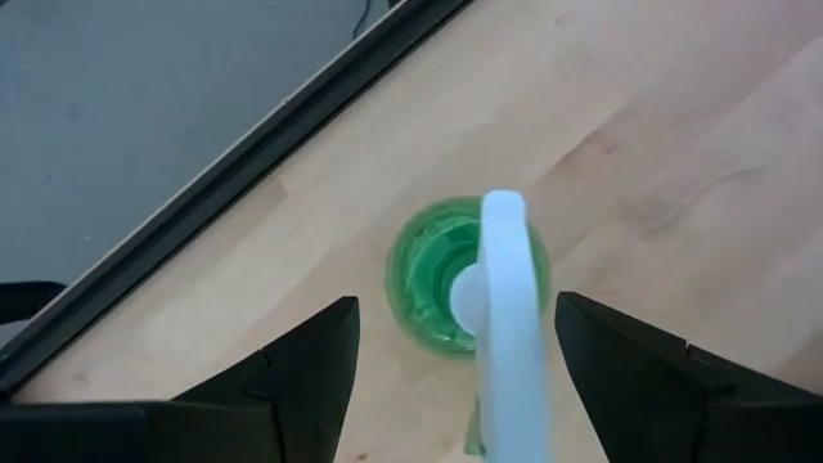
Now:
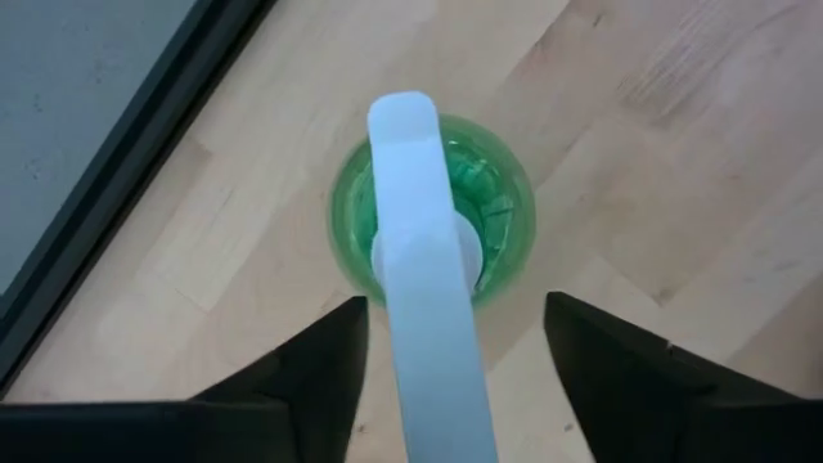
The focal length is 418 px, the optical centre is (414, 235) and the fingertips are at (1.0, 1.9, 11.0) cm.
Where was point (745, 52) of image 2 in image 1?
[714, 196]
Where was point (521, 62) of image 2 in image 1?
[550, 168]
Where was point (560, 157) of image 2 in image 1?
[573, 244]
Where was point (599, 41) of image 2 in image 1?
[611, 166]
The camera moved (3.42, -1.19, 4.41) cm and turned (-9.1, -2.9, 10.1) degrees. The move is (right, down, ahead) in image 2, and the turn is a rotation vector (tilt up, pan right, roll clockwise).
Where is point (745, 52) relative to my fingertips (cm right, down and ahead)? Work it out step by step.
In image 1: (714, 196)
Lens distortion: small, but the parallax is too slight for a reliable depth
Depth ≈ 19.7 cm
Right of the camera ≈ 15.8 cm
Down from the camera ≈ -8.8 cm
Offset = (right, down, depth) - fingertips = (15.8, -8.8, 19.7) - (1.0, 1.9, 11.0) = (14.8, -10.7, 8.7) cm
Between the fingers? no
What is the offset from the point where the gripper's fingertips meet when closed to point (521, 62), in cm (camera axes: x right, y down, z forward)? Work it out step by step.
In image 1: (550, 168)
Lens distortion: small
Corrected for the turn = (550, 168) rotated by (9.1, 2.9, -10.1) degrees = (559, 69)
Parallax in x = 559 - 521 = 38 px
Pixels from centre = 559 - 414 = 145 px
Depth = (focal length × move right - pixels from centre × move ahead) / parallax = (418 × 3.42 - 145 × 4.41) / 38 = (1429.56 - 639.45) / 38 = 790.11 / 38 = 20.8 cm
Right of the camera = (x - centre x) × depth / focal length = (521 - 414) × 20.8 / 418 = 5.3 cm
Down from the camera = (y - centre y) × depth / focal length = (62 - 235) × 20.8 / 418 = -8.6 cm
Offset = (right, down, depth) - fingertips = (5.3, -8.6, 20.8) - (1.0, 1.9, 11.0) = (4.3, -10.5, 9.8) cm
Between the fingers? no
